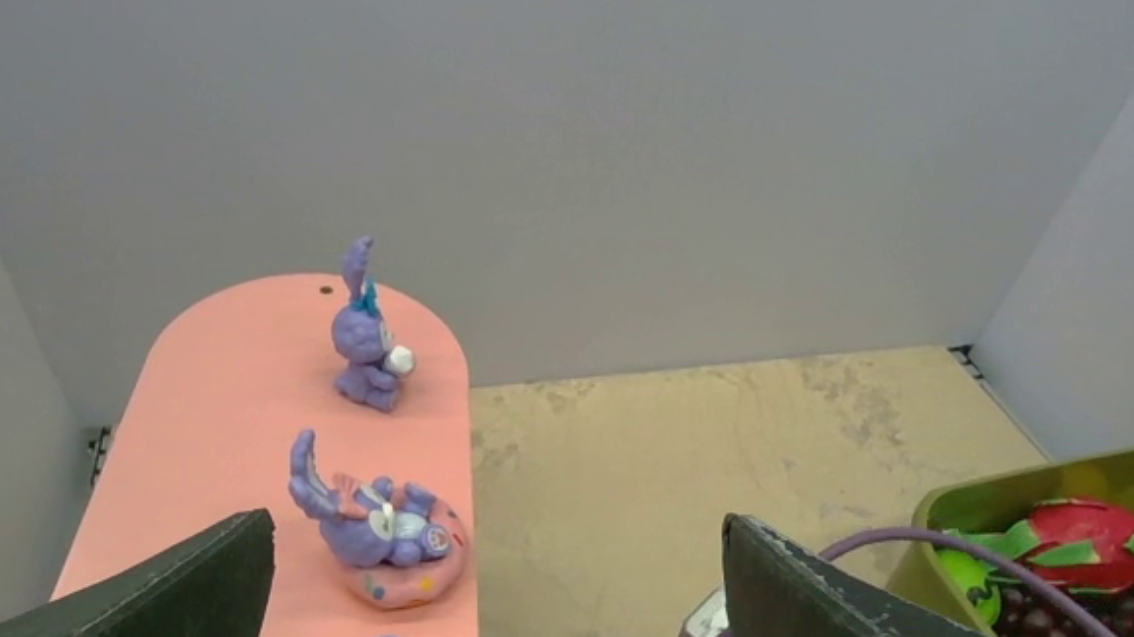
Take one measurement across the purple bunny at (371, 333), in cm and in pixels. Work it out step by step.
Physical span ≈ 9.3 cm
Edge pixels: (364, 237), (378, 408)
Span in pixels = √((378 − 364)² + (408 − 237)²) = 172 px
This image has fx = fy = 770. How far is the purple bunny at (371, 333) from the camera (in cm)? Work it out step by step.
Depth = focal length × physical span ÷ span in pixels = 770 × 9.3 ÷ 172 = 41.6 cm
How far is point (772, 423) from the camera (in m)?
0.959
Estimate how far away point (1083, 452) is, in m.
0.961
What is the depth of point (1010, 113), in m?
0.844
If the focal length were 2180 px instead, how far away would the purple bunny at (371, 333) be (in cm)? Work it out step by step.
Depth = focal length × physical span ÷ span in pixels = 2180 × 9.3 ÷ 172 = 117.9 cm
